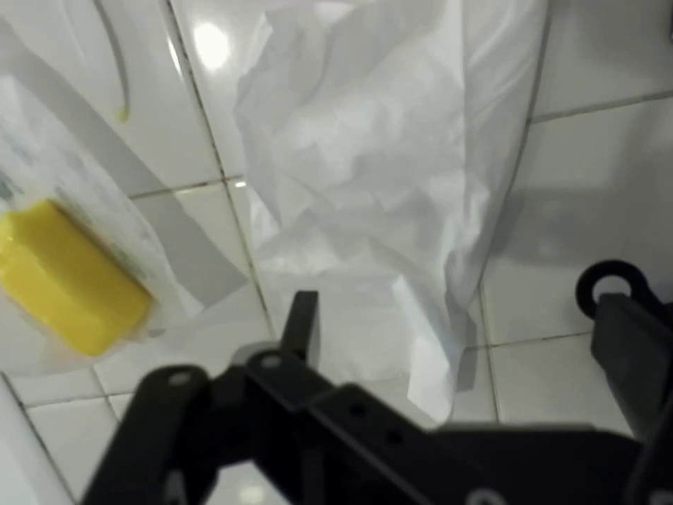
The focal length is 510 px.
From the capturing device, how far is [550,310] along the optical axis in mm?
253

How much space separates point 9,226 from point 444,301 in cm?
20.5

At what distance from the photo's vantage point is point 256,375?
11.1 centimetres

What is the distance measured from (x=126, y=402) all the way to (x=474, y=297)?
0.699 feet

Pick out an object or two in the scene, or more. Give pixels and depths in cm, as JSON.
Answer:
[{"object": "wrapped yellow block", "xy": [69, 278], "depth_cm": 24.8}, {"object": "napkin", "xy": [368, 160], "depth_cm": 22.6}]

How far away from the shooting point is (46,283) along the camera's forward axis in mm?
245

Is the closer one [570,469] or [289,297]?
[570,469]

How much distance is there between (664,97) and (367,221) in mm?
137

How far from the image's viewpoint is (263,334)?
28.2 cm

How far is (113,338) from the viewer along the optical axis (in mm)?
259

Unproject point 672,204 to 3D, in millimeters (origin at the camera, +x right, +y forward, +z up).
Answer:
(152, 225, 22)

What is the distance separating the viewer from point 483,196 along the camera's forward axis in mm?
235

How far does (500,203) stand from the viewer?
235 millimetres

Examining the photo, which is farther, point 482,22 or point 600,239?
point 600,239

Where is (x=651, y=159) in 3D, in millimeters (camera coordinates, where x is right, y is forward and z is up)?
(138, 219, 41)

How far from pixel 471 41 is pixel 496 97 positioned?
0.03 metres

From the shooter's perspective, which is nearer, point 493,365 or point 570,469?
point 570,469

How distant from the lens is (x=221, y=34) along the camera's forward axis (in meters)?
0.22
